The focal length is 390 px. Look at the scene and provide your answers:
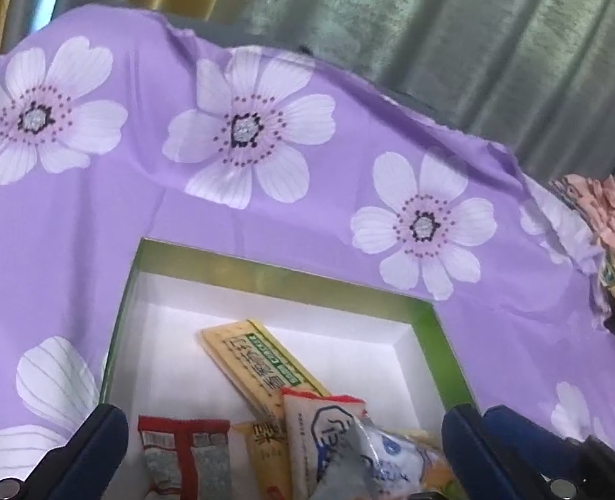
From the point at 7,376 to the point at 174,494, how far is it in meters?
0.140

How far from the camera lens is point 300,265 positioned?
0.446m

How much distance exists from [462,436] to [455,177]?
1.771 ft

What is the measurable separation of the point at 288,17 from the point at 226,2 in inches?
5.94

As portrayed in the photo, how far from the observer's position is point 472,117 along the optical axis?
1002 millimetres

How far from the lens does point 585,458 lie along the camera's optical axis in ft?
0.413

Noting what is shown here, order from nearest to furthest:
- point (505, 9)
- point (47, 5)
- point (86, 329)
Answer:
point (86, 329) → point (47, 5) → point (505, 9)

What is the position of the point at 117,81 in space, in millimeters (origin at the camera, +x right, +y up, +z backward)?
(-241, 226, -430)

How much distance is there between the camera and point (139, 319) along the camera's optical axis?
0.288 meters

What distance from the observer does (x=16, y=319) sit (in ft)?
0.743

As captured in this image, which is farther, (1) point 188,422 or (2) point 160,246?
(2) point 160,246

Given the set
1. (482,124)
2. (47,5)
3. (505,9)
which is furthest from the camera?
(482,124)

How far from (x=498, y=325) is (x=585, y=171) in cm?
101.5

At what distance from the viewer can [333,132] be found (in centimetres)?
51.5

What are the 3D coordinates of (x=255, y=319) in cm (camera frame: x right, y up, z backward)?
(-4.5, -6.0, -33.2)

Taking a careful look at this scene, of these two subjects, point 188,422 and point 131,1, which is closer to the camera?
point 188,422

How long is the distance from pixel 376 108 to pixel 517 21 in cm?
70.3

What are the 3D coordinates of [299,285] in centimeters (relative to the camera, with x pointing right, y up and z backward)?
(-0.6, -2.9, -31.8)

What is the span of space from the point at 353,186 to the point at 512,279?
0.305 metres

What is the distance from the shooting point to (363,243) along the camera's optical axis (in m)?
0.539

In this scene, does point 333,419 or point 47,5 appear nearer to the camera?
point 333,419

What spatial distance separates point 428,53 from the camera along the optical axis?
0.899 meters

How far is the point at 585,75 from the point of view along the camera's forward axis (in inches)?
36.36
